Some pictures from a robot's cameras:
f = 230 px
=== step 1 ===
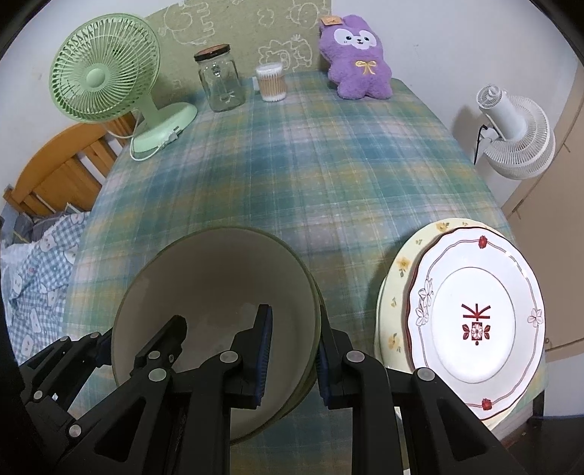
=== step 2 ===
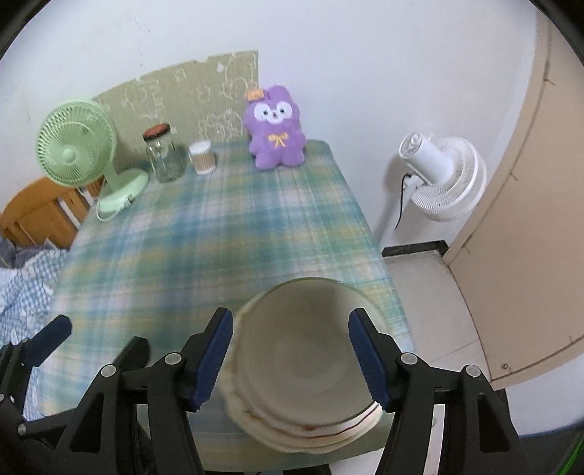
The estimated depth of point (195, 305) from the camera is thirteen inches.
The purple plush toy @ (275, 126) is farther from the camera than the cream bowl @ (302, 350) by thirteen inches.
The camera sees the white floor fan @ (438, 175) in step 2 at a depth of twenty-two inches.
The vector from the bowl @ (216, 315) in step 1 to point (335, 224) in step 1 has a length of six inches.
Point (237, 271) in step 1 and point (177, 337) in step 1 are two inches apart.
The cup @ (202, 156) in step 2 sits twenty inches from the camera.
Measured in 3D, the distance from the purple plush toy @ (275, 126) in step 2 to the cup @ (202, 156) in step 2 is seven inches.
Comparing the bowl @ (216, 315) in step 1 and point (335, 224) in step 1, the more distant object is point (335, 224) in step 1.
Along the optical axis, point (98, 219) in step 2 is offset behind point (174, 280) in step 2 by four inches.
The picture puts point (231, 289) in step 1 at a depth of six inches.
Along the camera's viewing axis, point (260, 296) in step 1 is six inches out.
